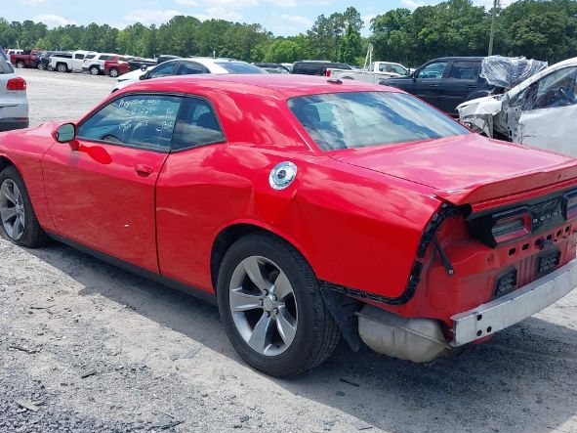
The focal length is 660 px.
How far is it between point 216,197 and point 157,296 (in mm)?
1388

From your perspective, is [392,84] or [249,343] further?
[392,84]

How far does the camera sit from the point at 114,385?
3524 mm

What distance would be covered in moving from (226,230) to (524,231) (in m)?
1.60

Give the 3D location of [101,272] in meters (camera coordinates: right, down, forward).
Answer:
(-1.49, 0.44, 5.25)

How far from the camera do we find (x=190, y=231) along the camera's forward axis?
393cm

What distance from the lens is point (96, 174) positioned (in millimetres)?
4574

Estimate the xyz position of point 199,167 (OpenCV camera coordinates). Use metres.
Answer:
(-0.52, -0.29, 3.87)

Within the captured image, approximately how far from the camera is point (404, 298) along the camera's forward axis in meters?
2.99

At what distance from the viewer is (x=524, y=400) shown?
349 cm

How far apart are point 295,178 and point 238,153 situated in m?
0.50

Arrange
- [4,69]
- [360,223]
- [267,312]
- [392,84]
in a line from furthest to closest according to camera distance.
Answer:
1. [392,84]
2. [4,69]
3. [267,312]
4. [360,223]

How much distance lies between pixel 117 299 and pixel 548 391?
2.87 metres

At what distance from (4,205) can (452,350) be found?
4.28 metres

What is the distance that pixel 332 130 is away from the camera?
12.4 ft

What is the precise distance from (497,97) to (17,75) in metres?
7.35

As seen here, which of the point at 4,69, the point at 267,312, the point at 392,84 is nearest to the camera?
the point at 267,312

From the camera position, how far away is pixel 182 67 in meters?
15.4

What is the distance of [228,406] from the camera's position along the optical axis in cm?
335

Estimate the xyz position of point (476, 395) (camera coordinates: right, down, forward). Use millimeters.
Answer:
(1004, 951, 3540)

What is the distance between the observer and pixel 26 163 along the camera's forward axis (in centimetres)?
535

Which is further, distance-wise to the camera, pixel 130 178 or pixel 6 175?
pixel 6 175

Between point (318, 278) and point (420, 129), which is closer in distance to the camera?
point (318, 278)
